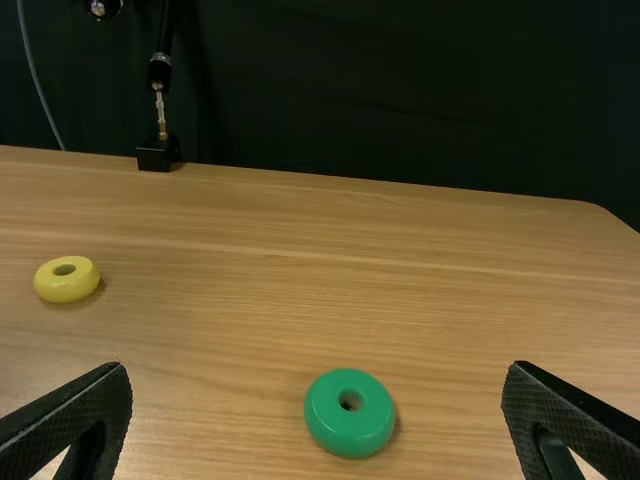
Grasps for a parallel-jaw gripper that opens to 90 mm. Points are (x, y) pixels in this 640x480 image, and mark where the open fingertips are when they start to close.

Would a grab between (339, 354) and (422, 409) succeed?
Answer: No

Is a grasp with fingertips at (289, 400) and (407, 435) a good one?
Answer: Yes

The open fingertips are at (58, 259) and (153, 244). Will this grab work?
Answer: No

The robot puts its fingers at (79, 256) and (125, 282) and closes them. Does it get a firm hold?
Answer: No

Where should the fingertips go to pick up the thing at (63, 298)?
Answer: [[22, 298], [113, 273]]

